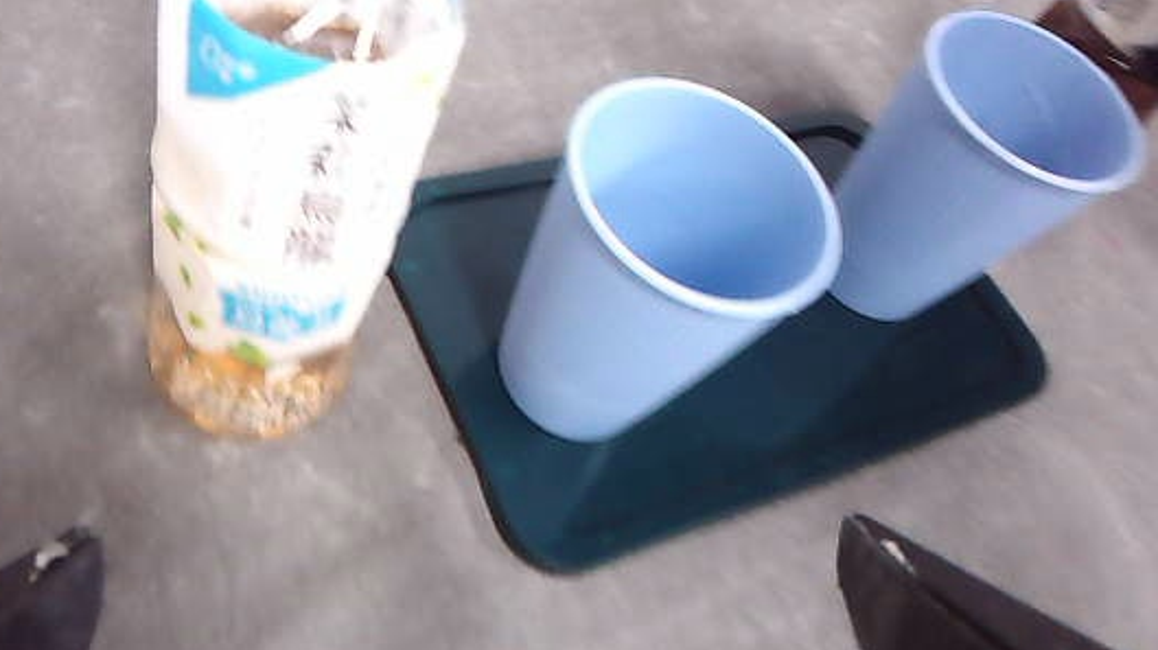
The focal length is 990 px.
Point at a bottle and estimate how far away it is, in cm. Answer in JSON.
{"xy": [309, 27], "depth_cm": 19.1}
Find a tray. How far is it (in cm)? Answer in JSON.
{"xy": [839, 388], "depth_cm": 41.0}
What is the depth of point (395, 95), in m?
0.202
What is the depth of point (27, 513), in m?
0.299
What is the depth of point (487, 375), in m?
0.366
